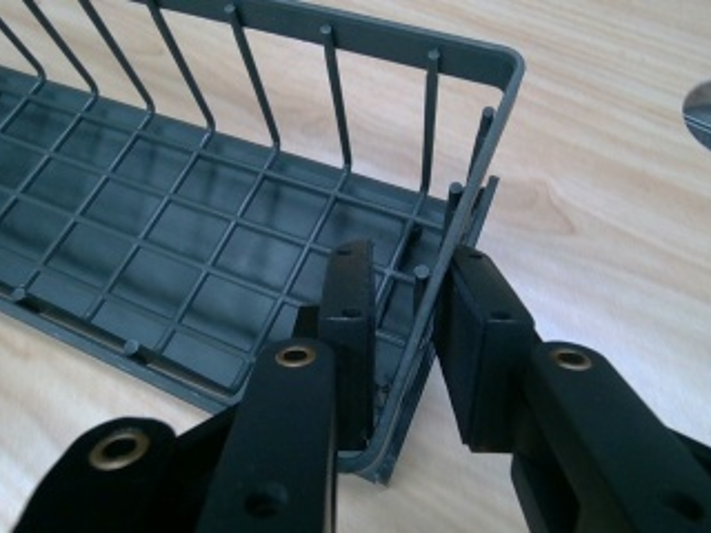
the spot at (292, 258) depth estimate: 195 millimeters
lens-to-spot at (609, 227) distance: 196 millimeters
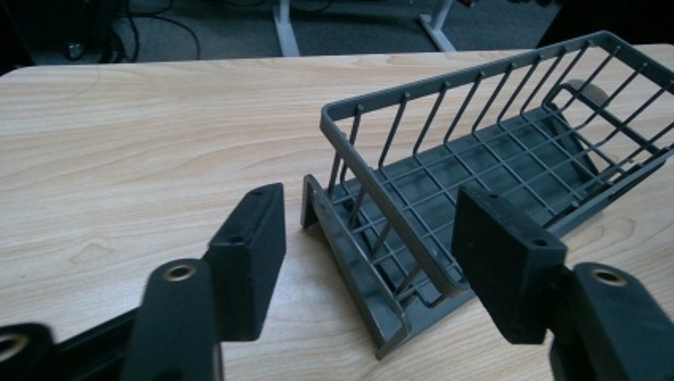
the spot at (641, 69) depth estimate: 227 millimeters
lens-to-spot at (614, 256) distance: 256 millimeters
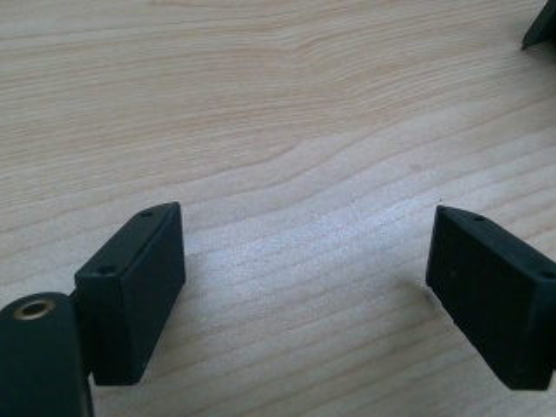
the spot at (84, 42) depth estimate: 153 millimeters
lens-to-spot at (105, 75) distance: 145 millimeters
